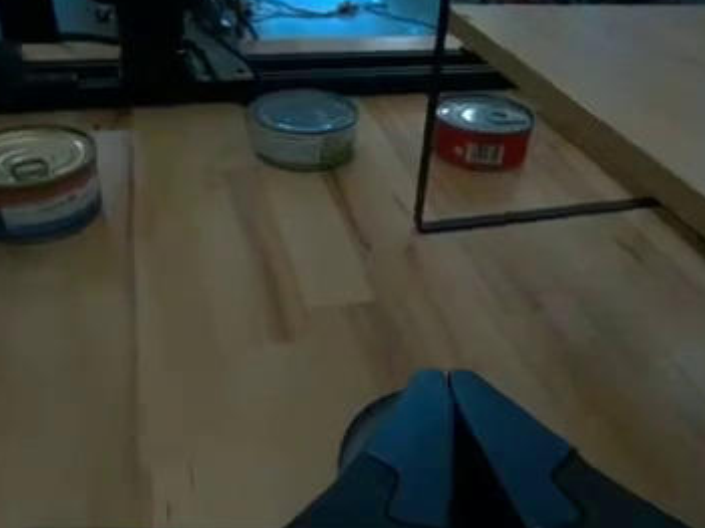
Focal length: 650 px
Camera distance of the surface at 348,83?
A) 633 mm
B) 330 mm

A

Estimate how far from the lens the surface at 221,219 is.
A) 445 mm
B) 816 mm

A

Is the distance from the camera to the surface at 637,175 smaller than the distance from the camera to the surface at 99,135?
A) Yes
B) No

A

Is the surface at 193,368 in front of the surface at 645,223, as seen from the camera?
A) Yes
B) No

A

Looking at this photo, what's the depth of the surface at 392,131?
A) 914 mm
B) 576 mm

B

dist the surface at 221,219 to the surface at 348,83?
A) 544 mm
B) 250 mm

B

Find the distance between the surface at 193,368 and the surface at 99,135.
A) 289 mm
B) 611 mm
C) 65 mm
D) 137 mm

A

